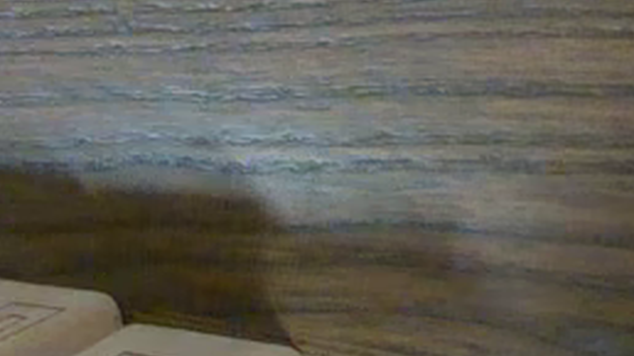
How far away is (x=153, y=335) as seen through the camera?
12.0 centimetres

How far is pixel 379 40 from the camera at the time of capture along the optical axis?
0.096m

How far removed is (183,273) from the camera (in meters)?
0.119

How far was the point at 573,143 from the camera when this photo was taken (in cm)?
8.7

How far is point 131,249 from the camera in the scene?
0.403ft

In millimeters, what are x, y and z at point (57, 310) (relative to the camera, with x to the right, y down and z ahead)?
(-36, 20, 123)

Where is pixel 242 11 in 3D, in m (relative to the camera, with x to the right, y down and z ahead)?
(-0.008, -0.020, 0.104)

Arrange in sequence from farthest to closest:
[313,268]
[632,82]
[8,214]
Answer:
1. [8,214]
2. [313,268]
3. [632,82]

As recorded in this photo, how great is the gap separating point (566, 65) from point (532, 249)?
0.072ft

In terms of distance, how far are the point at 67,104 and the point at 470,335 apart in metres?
0.065

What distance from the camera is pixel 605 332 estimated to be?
0.090 metres

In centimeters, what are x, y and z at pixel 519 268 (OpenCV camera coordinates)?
(2.4, 1.1, 9.4)

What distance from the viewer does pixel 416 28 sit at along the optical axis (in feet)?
0.307

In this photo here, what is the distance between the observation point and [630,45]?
0.082 metres

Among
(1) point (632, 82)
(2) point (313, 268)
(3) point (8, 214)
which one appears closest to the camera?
(1) point (632, 82)

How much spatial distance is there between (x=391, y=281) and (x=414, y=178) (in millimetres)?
14

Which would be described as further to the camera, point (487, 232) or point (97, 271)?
point (97, 271)

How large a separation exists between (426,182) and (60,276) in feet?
0.209

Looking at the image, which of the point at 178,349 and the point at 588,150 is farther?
the point at 178,349

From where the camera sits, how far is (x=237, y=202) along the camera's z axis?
11.2 cm

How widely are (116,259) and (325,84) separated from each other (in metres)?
0.045

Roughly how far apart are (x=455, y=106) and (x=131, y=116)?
0.047 metres

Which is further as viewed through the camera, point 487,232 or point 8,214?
point 8,214
